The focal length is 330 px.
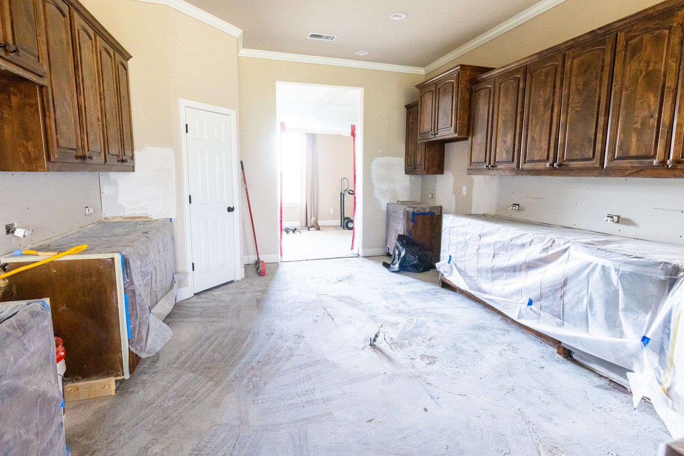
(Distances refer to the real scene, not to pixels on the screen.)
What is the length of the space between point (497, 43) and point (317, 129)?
4.27 meters

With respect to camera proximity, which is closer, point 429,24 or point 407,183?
point 429,24

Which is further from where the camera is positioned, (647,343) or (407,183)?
(407,183)

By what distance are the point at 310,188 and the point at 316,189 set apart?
177 mm

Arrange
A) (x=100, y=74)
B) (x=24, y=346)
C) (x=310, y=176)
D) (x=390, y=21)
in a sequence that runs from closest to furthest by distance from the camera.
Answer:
(x=24, y=346) → (x=100, y=74) → (x=390, y=21) → (x=310, y=176)

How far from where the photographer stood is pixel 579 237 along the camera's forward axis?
8.39 ft

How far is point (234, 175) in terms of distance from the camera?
4.11 metres

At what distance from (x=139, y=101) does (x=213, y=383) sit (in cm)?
281

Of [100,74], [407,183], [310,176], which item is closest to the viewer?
[100,74]

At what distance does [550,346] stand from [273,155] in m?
3.96

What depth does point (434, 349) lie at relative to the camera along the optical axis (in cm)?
264

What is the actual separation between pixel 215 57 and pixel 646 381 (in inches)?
183

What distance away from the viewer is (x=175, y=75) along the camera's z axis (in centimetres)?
337

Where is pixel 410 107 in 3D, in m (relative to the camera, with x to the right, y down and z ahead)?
(1.09, -1.91, 5.14)

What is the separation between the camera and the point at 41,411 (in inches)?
48.8

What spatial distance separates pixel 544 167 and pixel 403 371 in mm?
2111

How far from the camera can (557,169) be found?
9.06 ft

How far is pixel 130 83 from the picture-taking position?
3.25 metres

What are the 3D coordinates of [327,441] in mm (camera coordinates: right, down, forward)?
(-77, 1115, 1756)

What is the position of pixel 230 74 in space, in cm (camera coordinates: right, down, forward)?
(-135, -186, 395)

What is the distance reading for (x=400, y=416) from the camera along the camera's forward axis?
193 cm

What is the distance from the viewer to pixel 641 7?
2397mm

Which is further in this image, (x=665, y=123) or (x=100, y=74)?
(x=100, y=74)
